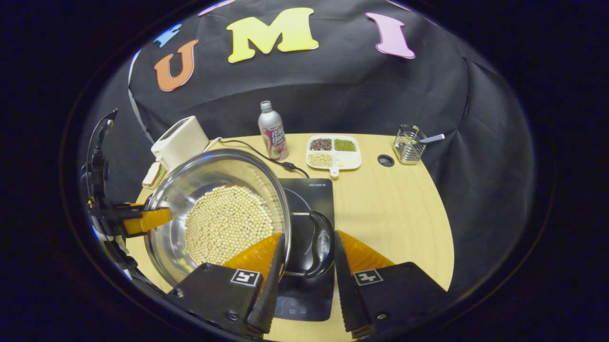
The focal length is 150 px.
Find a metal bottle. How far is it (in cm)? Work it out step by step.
Position in the image: (272, 130)
Edge pixels: (260, 134), (283, 127)
Size in pixels = √((283 - 260)² + (134 - 127)²) = 24 px
True size ≈ 6.3 cm
Distance from the camera = focal length × true size / size in pixels = 150 × 6.3 / 24 = 39.4 cm
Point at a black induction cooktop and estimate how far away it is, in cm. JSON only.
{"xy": [304, 289], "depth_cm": 16.9}
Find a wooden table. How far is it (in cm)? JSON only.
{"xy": [395, 213], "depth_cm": 29.9}
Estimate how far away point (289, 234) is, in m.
0.136
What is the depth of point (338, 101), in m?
0.542
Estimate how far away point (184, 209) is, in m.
0.219
